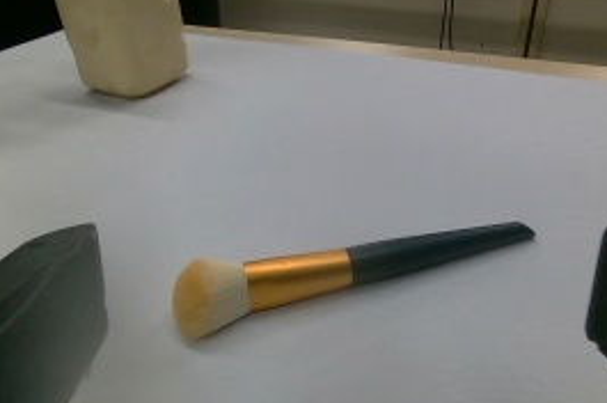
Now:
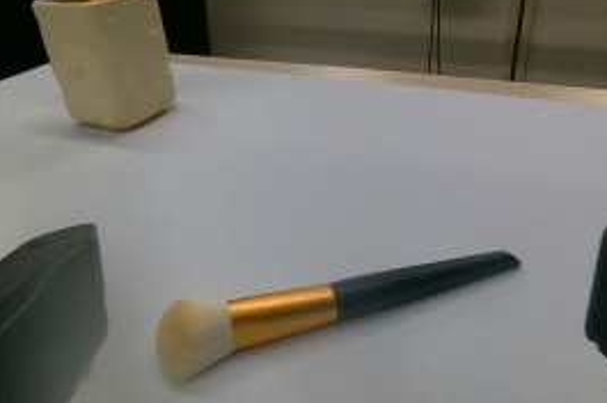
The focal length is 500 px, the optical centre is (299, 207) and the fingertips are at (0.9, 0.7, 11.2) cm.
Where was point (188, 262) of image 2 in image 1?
[203, 226]
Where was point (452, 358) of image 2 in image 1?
[465, 324]
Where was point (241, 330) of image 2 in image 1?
[257, 292]
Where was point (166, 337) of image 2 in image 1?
[182, 296]
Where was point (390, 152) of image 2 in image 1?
[404, 124]
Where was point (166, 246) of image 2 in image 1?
[180, 210]
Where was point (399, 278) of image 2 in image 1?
[414, 245]
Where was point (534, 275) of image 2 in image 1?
[548, 247]
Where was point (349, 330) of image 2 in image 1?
[364, 295]
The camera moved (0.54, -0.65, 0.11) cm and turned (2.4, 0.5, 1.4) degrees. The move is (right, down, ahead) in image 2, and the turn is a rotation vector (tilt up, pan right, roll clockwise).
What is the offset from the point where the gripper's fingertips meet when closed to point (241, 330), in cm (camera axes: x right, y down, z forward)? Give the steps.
Same point in image 1: (257, 292)
Lens distortion: small, but the parallax is too slight for a reliable depth
Estimated depth ≈ 20.7 cm
Right of the camera = (x − centre x) × depth / focal length = (241 − 299) × 20.7 / 500 = -2.4 cm
Down from the camera = (y − centre y) × depth / focal length = (330 − 207) × 20.7 / 500 = 5.1 cm
From the fingertips = (right, down, depth) − fingertips = (-2.4, 5.1, 20.7) − (0.9, 0.7, 11.2) = (-3.3, 4.4, 9.5) cm
Between the fingers? no
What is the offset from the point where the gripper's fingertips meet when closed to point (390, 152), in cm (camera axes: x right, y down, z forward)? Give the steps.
Same point in image 1: (404, 124)
Lens distortion: small
With the camera's turn undone = (404, 124) rotated by (-2.4, -0.5, -1.4) degrees = (397, 143)
Disparity in y = 143 − 152 = -9 px, too small to triangulate
Estimated depth ≈ 36.0 cm
Right of the camera = (x − centre x) × depth / focal length = (390 − 299) × 36.0 / 500 = 6.6 cm
Down from the camera = (y − centre y) × depth / focal length = (152 − 207) × 36.0 / 500 = -4.0 cm
From the fingertips = (right, down, depth) − fingertips = (6.6, -4.0, 36.0) − (0.9, 0.7, 11.2) = (5.7, -4.7, 24.8) cm
Between the fingers? no
